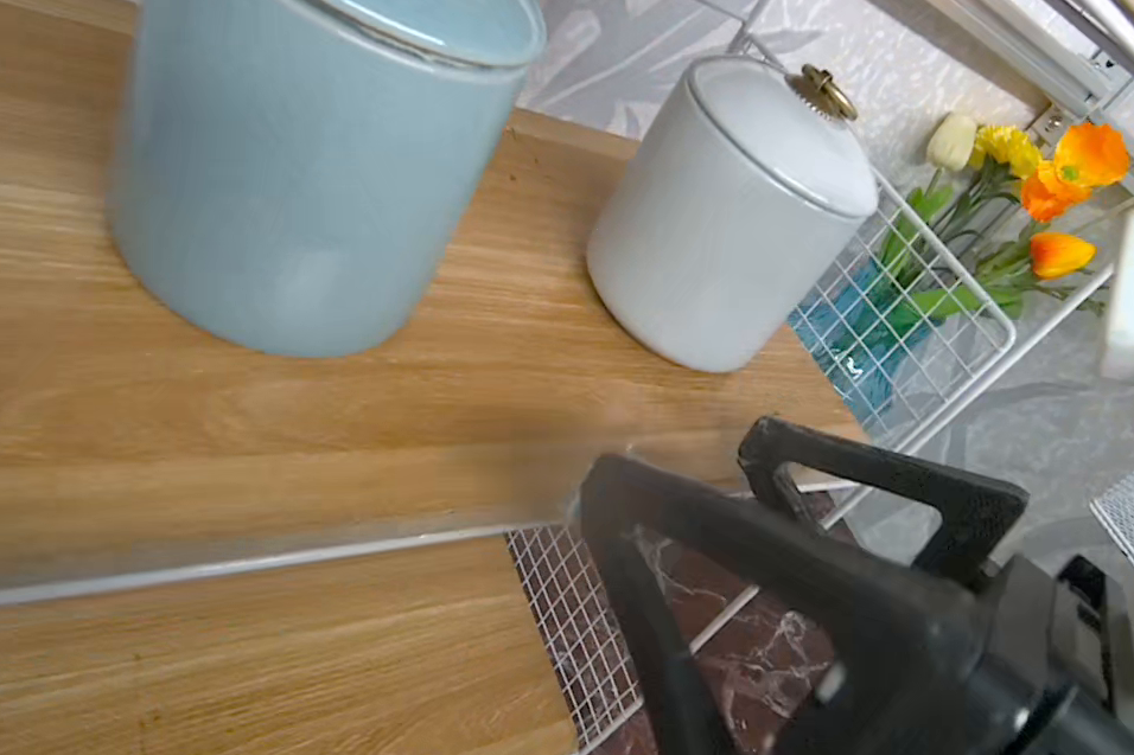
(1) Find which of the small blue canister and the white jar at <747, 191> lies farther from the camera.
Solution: white jar
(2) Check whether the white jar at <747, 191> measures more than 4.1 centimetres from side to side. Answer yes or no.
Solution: Yes
